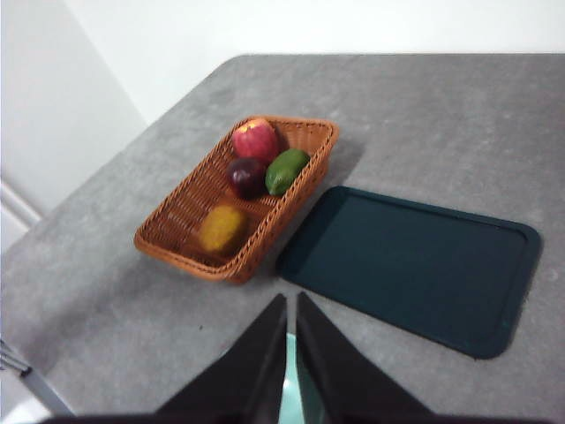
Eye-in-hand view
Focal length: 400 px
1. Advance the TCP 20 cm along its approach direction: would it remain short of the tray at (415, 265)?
yes
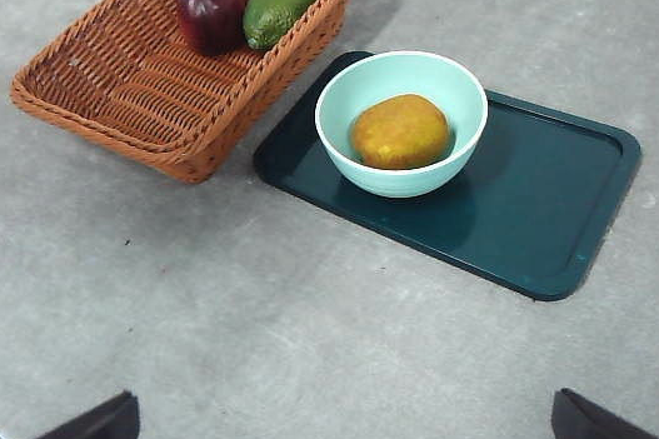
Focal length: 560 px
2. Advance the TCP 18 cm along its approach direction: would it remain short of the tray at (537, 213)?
yes
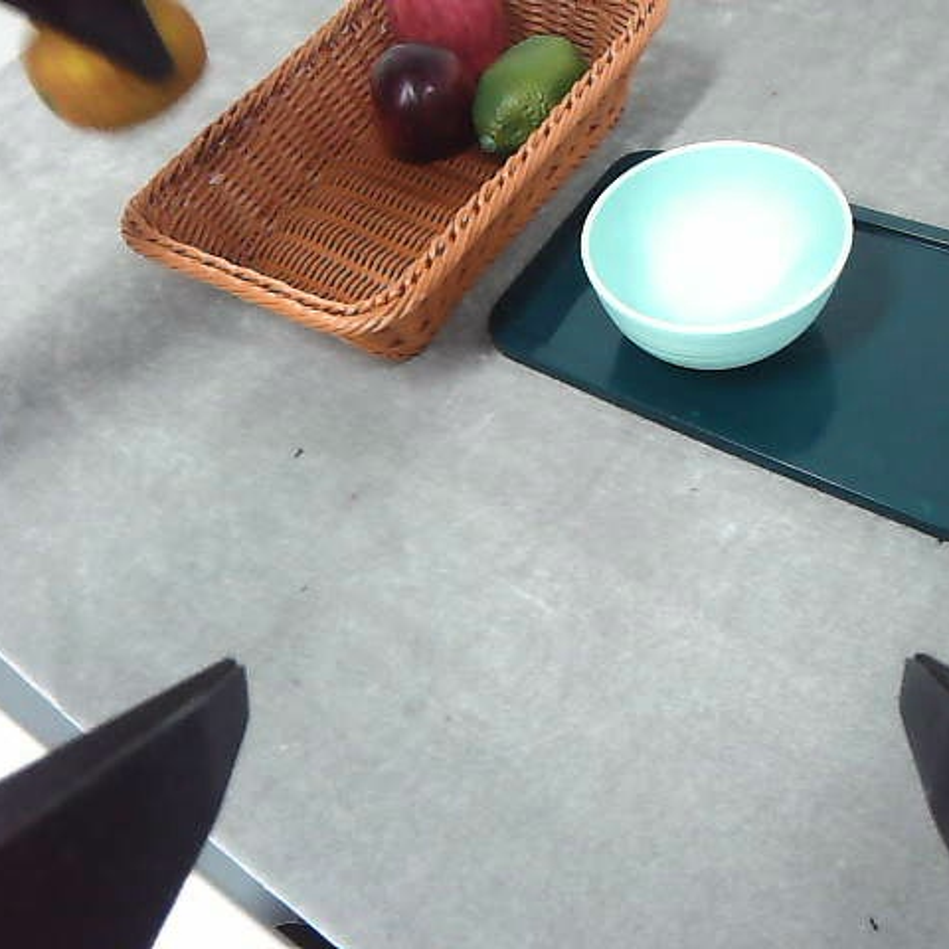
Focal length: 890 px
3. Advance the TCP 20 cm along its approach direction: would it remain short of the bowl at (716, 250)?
yes
